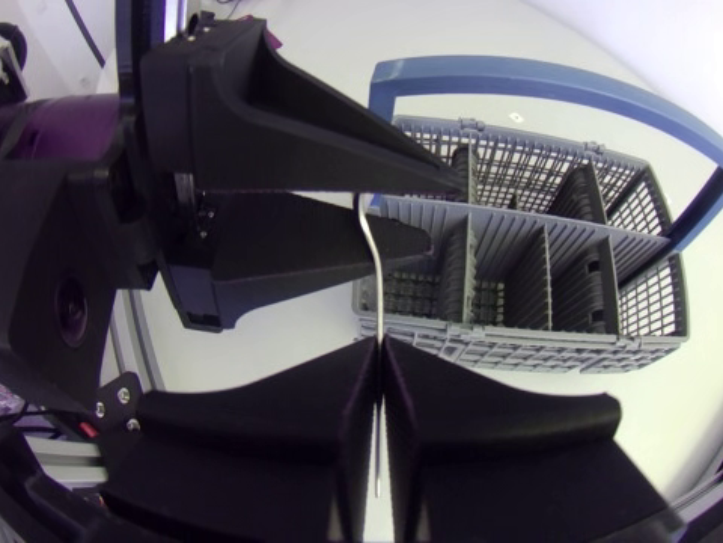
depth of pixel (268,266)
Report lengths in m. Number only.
0.116

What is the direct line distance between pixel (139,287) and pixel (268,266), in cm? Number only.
4.6

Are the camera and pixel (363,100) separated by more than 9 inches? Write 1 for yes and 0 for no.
1

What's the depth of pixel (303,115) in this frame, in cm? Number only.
9.0

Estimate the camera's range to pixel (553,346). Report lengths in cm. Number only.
16.0

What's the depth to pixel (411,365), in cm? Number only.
7.2

